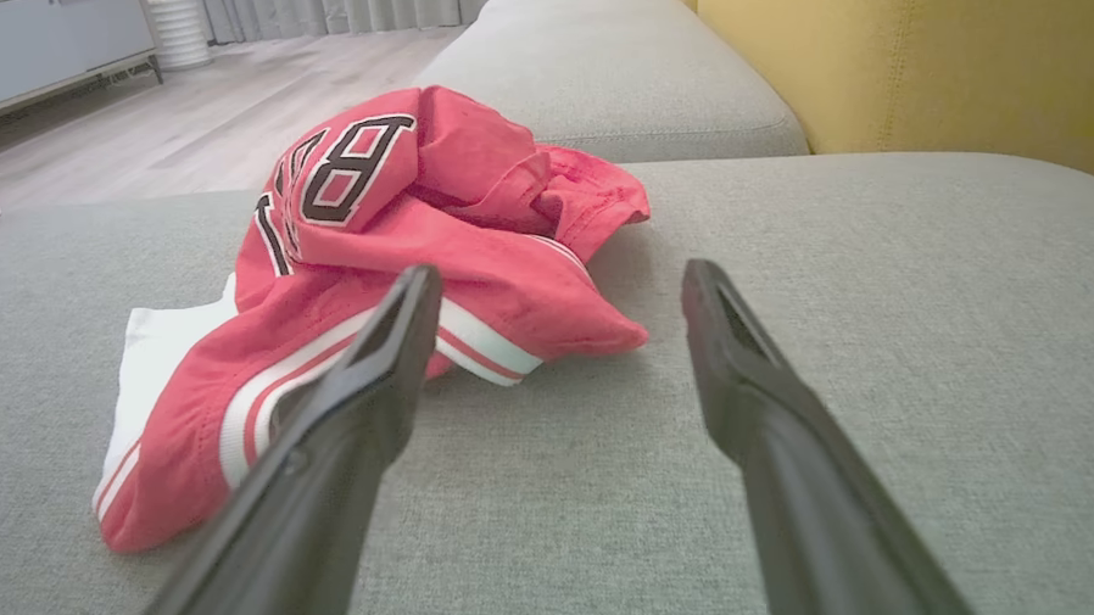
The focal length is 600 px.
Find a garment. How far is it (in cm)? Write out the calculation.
Location: (419, 183)
Endpoints: (120, 381), (626, 173)
Apparent size = sqrt((626 - 120)^2 + (381 - 173)^2) = 547 px
Actual size ≈ 27.1 cm
Distance = focal length * actual size / apparent size = 600 * 27.1 / 547 = 29.7 cm
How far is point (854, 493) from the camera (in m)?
0.065
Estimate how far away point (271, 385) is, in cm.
21.9
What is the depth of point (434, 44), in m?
3.257
